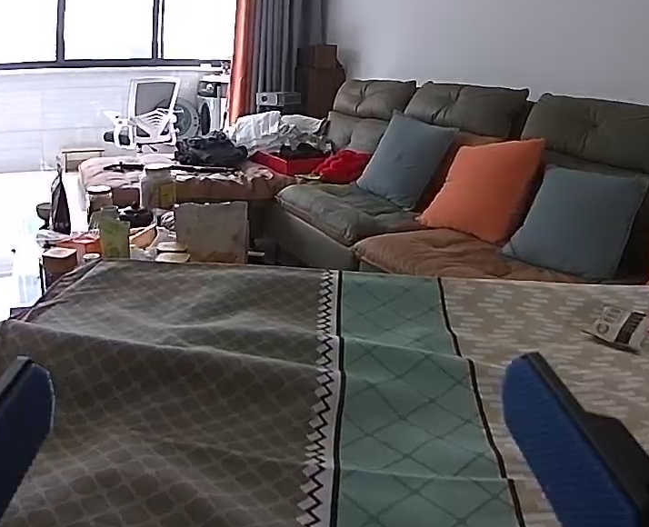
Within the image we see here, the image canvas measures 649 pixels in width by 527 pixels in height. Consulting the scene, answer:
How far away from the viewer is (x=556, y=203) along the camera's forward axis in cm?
163.9

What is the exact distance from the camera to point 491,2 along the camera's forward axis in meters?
2.356

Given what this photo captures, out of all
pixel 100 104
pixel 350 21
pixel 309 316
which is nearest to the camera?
pixel 309 316

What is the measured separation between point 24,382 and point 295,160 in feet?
9.088

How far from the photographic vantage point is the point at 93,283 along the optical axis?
16.92 inches

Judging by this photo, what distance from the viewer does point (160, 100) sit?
160.63 inches

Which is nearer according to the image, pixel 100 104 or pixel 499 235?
pixel 499 235

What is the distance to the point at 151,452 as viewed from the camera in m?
0.242

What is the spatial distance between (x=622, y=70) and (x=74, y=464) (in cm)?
213.3

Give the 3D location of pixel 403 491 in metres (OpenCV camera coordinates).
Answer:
(0.037, 0.104, 0.239)

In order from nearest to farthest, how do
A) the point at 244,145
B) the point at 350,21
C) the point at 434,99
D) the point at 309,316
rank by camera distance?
1. the point at 309,316
2. the point at 434,99
3. the point at 244,145
4. the point at 350,21

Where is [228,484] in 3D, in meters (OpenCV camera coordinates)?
(-0.041, 0.099, 0.234)

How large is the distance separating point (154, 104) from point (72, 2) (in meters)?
1.429

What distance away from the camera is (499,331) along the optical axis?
0.410m

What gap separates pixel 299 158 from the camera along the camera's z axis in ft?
9.448

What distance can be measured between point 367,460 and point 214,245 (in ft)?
3.265

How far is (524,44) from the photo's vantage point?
2217 millimetres

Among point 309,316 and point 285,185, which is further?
point 285,185

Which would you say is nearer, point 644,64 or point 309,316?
point 309,316

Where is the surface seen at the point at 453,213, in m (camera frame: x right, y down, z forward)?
(0.463, -0.172, 1.973)

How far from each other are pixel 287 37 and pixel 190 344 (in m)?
3.745

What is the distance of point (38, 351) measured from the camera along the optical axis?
0.970ft

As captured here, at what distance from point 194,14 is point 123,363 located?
16.807 ft
